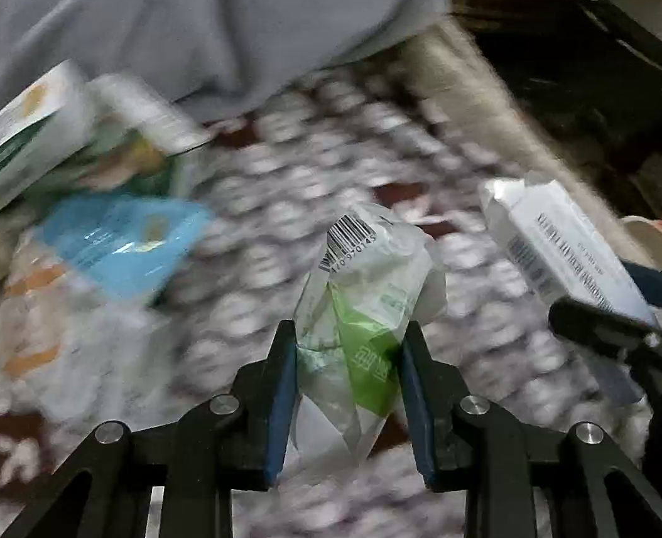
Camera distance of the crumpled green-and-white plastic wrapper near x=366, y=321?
Approximately 4.4 inches.

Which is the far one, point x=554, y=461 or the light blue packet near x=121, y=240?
The light blue packet near x=121, y=240 lies farther out.

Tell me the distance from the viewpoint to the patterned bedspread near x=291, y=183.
About 10.2 inches.

